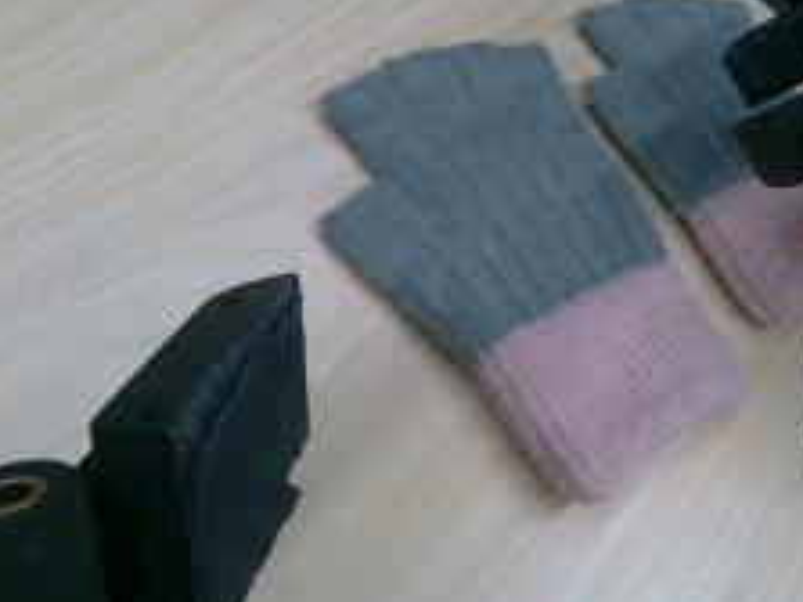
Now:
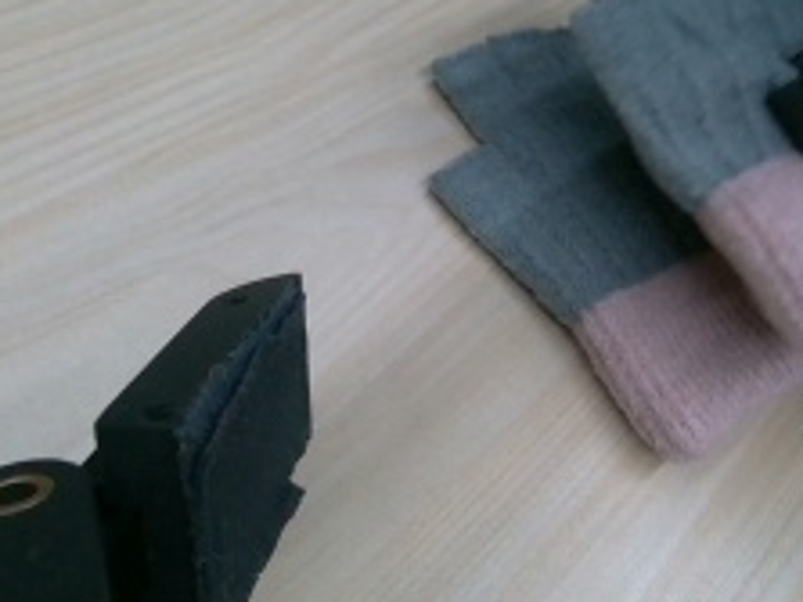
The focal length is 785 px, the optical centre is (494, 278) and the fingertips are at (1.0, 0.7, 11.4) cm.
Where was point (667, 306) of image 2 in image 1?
[571, 339]
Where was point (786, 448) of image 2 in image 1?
[700, 480]
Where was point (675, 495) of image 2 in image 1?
[581, 538]
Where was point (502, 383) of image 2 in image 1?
[400, 432]
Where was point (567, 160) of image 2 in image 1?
[467, 189]
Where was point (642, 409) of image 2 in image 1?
[544, 452]
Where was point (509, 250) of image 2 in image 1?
[404, 292]
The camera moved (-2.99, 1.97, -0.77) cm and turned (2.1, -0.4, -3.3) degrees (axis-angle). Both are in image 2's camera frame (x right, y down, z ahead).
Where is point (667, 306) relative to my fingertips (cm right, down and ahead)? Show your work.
Match in image 1: (571, 339)
Lens distortion: small
Without the rotation = (571, 339) rotated by (-2.1, 0.4, 3.3) degrees = (572, 373)
Disparity in x = 572 − 667 = -95 px
Pixels from centre = 572 − 494 = 78 px
Depth = (focal length × move right − pixels from centre × move ahead) ÷ disparity = (785 × (-2.99) − 78 × (-0.77)) ÷ (-95) = (-2347.15 − (-60.06)) ÷ (-95) = -2287.09 ÷ (-95) = 24.1 cm
Right of the camera = (x − centre x) × depth ÷ focal length = (667 − 494) × 24.1 ÷ 785 = 5.3 cm
Down from the camera = (y − centre y) × depth ÷ focal length = (306 − 278) × 24.1 ÷ 785 = 0.9 cm
From the fingertips = (right, down, depth) − fingertips = (5.3, 0.9, 24.1) − (1.0, 0.7, 11.4) = (4.3, 0.2, 12.7) cm
Between the fingers? no
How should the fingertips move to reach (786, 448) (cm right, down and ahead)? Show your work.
Match in image 1: (700, 480)
Lens distortion: small
Without the rotation = (700, 480) rotated by (-2.1, 0.4, 3.3) degrees = (695, 523)
Disparity in x = 695 − 786 = -91 px
Pixels from centre = 695 − 494 = 201 px
Depth = (focal length × move right − pixels from centre × move ahead) ÷ disparity = (785 × (-2.99) − 201 × (-0.77)) ÷ (-91) = (-2347.15 − (-154.77)) ÷ (-91) = -2192.38 ÷ (-91) = 24.1 cm
Right of the camera = (x − centre x) × depth ÷ focal length = (786 − 494) × 24.1 ÷ 785 = 9.0 cm
Down from the camera = (y − centre y) × depth ÷ focal length = (448 − 278) × 24.1 ÷ 785 = 5.2 cm
From the fingertips = (right, down, depth) − fingertips = (9.0, 5.2, 24.1) − (1.0, 0.7, 11.4) = (8.0, 4.5, 12.7) cm
Between the fingers? no
